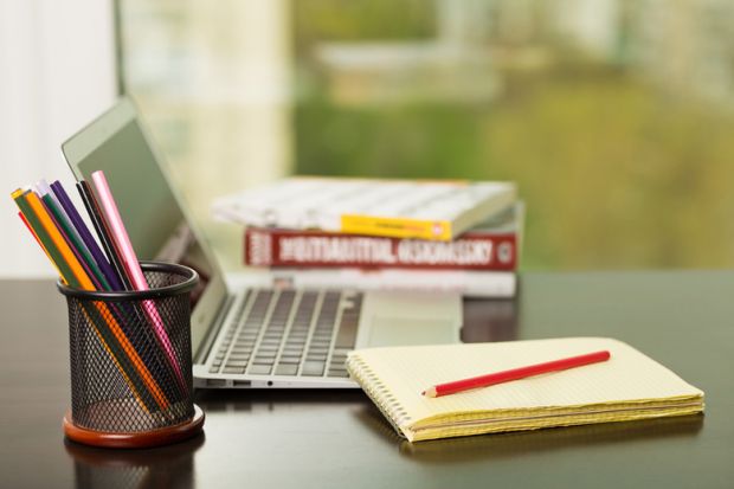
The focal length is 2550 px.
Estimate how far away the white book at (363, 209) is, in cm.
207.5
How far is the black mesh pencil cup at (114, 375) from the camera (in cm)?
162.8
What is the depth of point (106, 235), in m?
1.632
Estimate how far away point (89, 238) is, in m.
1.622
